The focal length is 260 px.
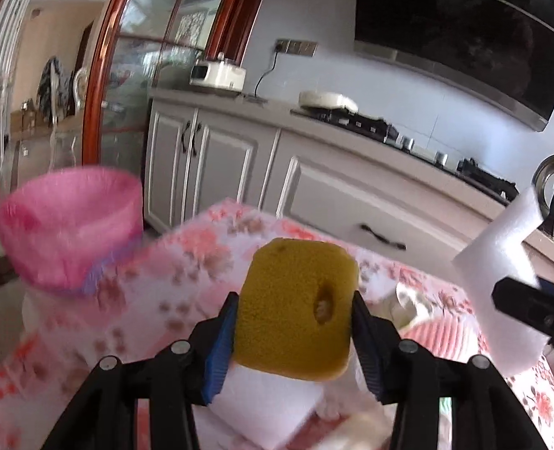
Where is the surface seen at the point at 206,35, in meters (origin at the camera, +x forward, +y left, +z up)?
(1.200, 0.445, 1.138)

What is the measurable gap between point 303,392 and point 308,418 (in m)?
0.055

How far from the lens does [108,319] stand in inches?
8.69

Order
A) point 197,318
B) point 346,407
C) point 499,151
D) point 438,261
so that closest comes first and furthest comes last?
1. point 346,407
2. point 197,318
3. point 438,261
4. point 499,151

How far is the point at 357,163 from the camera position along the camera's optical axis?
59.0 cm

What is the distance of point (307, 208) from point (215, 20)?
4.425 feet

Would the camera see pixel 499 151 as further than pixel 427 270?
Yes

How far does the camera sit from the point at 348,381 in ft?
0.533

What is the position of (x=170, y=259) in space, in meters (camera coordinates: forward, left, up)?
(0.337, 0.149, -0.046)

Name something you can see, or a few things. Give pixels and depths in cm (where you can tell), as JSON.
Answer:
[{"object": "dark range hood", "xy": [462, 23]}, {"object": "pink bag", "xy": [68, 227]}, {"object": "yellow sponge", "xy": [295, 309], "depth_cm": 10.7}, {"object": "white scraps", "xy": [349, 448], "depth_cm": 13.8}]

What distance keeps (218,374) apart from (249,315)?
0.034 meters

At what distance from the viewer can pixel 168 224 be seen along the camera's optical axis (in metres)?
1.158

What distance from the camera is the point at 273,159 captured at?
729mm

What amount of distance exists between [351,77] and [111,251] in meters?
1.195

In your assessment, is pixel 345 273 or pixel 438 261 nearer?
pixel 345 273

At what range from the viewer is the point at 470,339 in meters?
0.197

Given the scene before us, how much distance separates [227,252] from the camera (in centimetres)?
38.6

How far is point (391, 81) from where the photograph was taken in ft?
3.085
